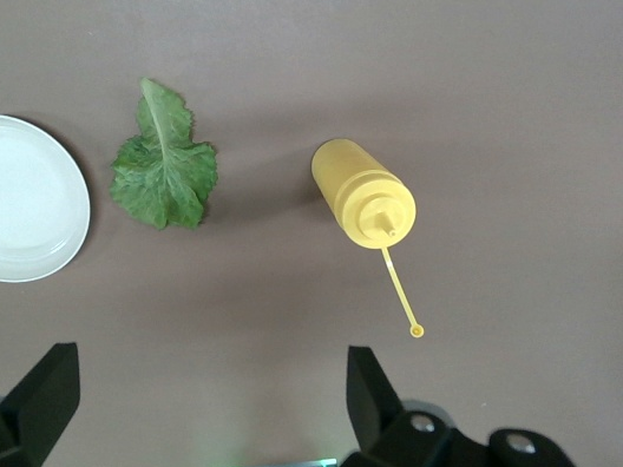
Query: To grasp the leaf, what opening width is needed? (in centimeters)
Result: 11.0 centimeters
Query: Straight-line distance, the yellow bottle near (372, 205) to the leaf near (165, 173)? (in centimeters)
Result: 24.3 centimeters
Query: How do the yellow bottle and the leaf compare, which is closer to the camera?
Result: the yellow bottle
